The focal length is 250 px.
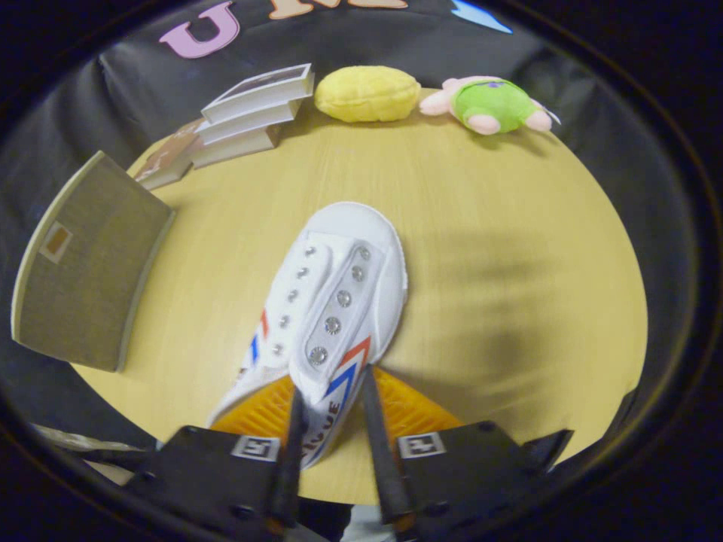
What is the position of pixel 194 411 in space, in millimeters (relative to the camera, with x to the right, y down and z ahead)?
(-160, 158, 162)

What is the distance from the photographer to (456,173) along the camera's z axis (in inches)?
9.94

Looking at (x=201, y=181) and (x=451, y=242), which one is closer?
(x=451, y=242)

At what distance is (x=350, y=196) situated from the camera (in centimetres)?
25.5

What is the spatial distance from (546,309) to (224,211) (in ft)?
1.24

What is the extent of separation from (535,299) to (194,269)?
1.160ft

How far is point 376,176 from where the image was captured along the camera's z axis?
26.4 cm

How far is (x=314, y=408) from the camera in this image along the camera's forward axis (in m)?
0.12

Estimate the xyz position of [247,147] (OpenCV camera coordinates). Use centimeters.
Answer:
(-16.7, -22.1, 30.3)

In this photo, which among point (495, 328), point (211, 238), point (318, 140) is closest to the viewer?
point (495, 328)

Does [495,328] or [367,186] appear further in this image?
[367,186]

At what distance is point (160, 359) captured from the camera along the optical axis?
18.9cm

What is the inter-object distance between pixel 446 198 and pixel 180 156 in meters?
0.45

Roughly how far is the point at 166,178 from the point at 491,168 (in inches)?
20.43

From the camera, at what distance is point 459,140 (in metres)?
0.28

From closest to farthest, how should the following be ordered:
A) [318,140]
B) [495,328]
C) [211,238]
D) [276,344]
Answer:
[276,344], [495,328], [211,238], [318,140]

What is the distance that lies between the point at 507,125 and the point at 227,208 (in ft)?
1.34

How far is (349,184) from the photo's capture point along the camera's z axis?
0.26 metres

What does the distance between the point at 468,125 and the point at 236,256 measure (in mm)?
346

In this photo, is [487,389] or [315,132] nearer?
[487,389]

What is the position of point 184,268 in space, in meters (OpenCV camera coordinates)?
(-0.208, -0.006, 0.239)

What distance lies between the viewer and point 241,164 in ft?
1.02

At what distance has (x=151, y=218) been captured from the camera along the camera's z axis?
240 mm
